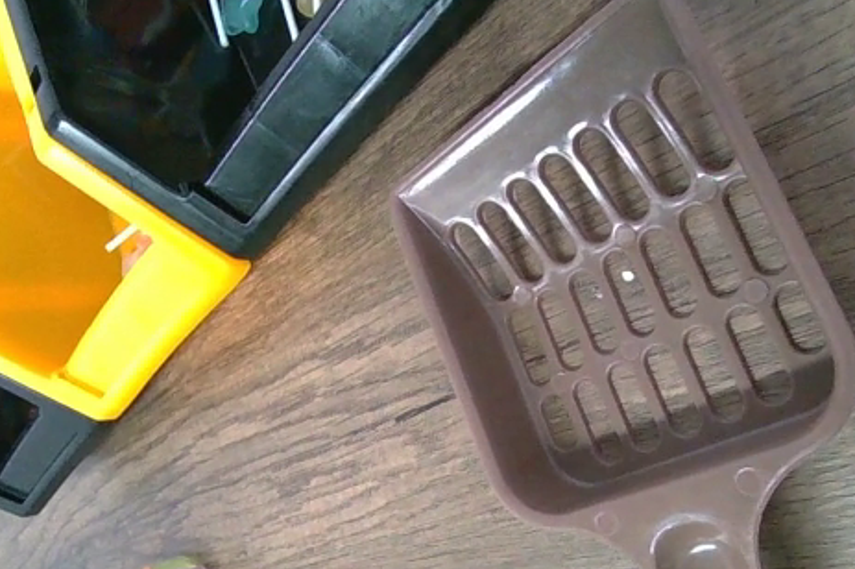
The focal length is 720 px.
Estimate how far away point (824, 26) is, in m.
0.142
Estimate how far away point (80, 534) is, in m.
0.405
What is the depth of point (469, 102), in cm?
20.2
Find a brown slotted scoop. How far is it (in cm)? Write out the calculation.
Position in the image: (650, 353)
Opposite edges: (498, 494), (845, 321)
Size in pixels = √((845 - 498)² + (494 - 321)²) = 388 px
Actual size ≈ 8.6 cm
Depth = focal length × actual size / size in pixels = 720 × 8.6 / 388 = 16.0 cm
